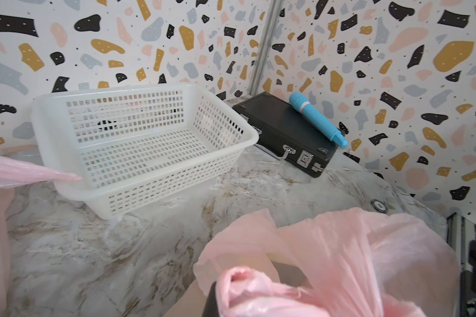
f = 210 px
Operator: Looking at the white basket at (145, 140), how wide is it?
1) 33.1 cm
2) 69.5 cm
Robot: 1
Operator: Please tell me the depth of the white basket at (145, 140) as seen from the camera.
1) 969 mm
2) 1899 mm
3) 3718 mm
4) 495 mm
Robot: 4
